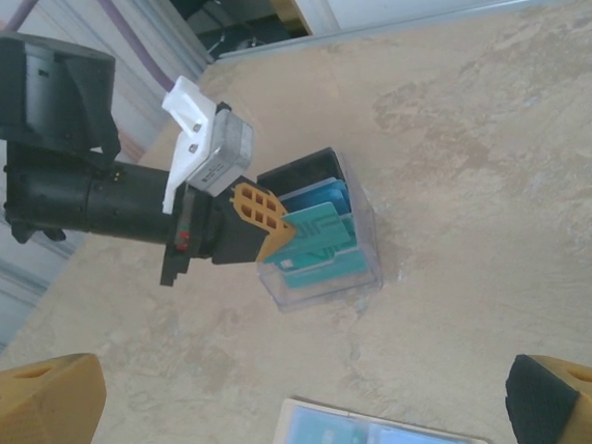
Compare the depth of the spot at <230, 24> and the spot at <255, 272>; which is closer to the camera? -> the spot at <255, 272>
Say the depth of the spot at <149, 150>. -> 761 mm
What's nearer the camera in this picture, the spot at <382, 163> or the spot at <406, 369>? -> the spot at <406, 369>
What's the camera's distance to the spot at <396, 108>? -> 487 mm
